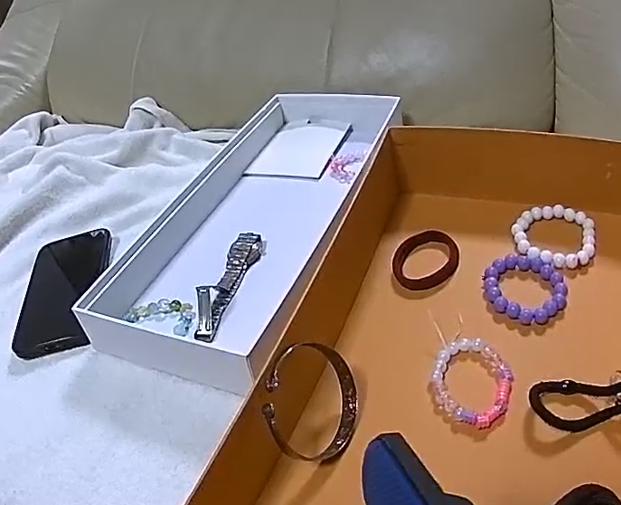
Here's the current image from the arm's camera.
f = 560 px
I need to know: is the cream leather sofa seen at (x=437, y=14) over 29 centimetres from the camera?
Yes
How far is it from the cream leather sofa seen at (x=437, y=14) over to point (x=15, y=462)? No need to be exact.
56 centimetres
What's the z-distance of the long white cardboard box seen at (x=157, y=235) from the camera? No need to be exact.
41 centimetres
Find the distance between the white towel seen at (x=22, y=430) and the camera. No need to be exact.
32 centimetres
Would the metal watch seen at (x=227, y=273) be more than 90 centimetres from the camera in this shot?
No
